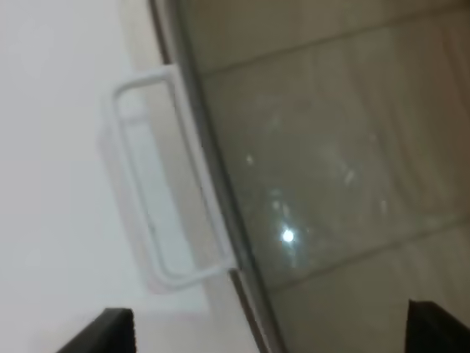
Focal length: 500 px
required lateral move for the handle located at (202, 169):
Left.
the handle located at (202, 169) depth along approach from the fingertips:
16.4 cm.
